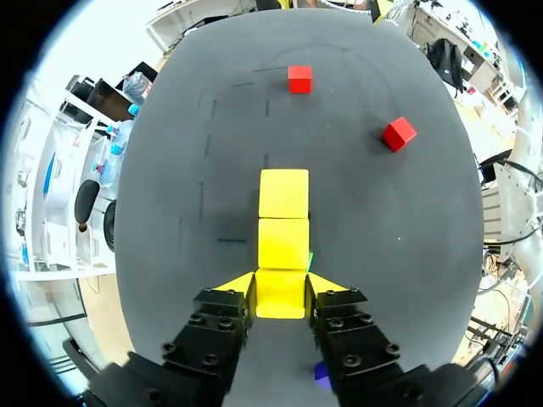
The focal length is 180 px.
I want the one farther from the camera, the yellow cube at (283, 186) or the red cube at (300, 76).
The red cube.

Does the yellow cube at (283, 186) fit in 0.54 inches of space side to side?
No.

